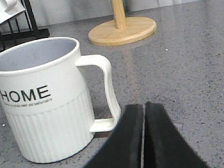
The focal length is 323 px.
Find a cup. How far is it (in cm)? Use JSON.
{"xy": [46, 97], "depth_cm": 27.4}
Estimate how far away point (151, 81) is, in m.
0.42
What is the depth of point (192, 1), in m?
0.75
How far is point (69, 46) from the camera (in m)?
0.32
